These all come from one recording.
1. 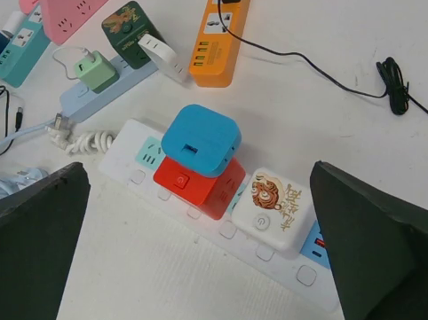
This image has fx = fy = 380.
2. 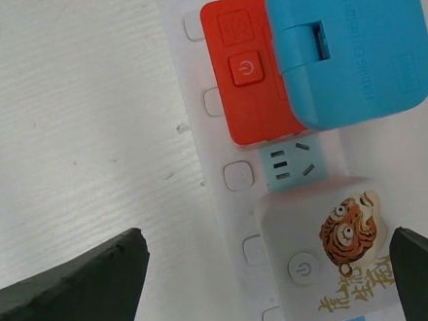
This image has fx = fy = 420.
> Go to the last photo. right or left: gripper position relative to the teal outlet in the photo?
left
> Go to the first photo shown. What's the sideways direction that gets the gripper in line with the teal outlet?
left
